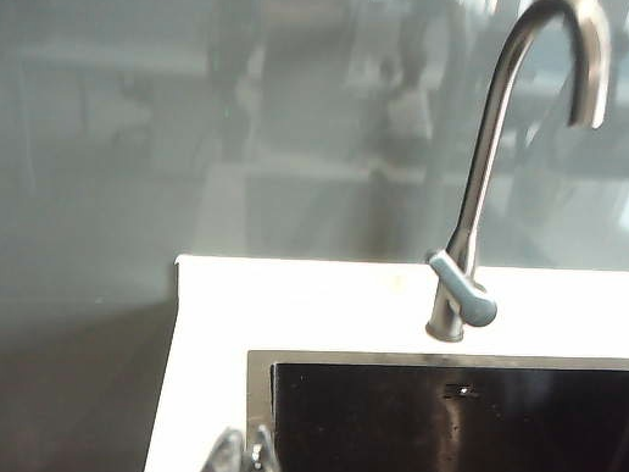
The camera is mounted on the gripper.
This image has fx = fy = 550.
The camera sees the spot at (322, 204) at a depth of 71 cm.
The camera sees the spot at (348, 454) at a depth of 63 cm.
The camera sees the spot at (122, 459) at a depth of 80 cm.
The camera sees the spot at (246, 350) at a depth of 61 cm.
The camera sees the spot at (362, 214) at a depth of 72 cm.
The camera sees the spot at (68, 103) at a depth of 61 cm.
